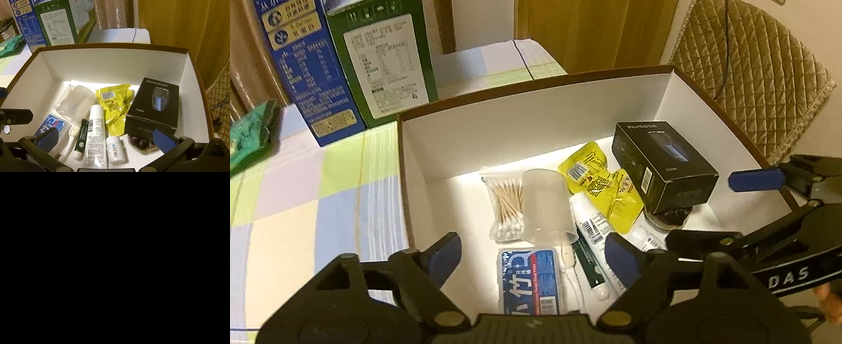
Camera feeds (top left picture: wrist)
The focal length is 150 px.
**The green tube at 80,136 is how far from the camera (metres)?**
approximately 0.268 m

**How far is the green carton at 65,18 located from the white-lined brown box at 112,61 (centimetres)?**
approximately 22.6 cm

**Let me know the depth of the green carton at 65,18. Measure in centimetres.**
approximately 39.0 cm

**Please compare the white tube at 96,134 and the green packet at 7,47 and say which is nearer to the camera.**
the white tube

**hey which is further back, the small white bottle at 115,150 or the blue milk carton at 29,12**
the blue milk carton

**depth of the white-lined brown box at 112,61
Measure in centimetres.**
approximately 30.9 cm

